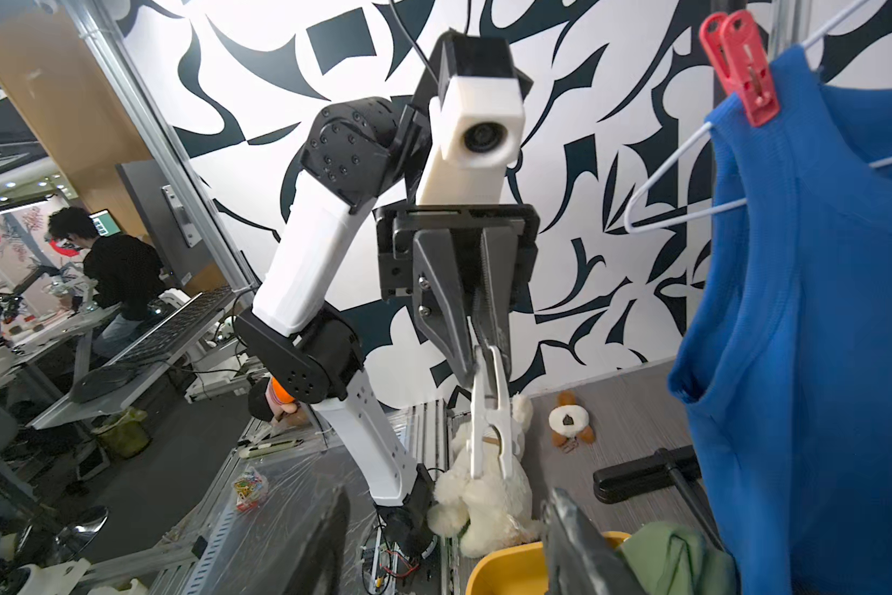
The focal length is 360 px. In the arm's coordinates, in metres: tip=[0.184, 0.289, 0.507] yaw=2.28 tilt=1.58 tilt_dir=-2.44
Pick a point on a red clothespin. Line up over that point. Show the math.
Red clothespin: pixel (731, 39)
Spot straight below the gripper: below the picture
Error right in the picture ≈ 0.159 m
Error up in the picture ≈ 0.147 m
Picture right, in the arm's axes = (cos(yaw), sin(yaw)) = (cos(2.28), sin(2.28)) = (-0.651, 0.759)
Picture up, in the arm's axes = (-sin(yaw), cos(yaw)) = (-0.759, -0.651)
Move = error right * picture right + error up * picture up = 0.159 * (-0.651, 0.759) + 0.147 * (-0.759, -0.651) = (-0.215, 0.025) m
New position = tip + move = (0.184, 0.289) + (-0.215, 0.025) = (-0.031, 0.314) m
Length of the move = sqrt((-0.215)^2 + 0.025^2) = 0.216 m
Already lined up (within 0.02 m)? 0.216 >= 0.02, so no
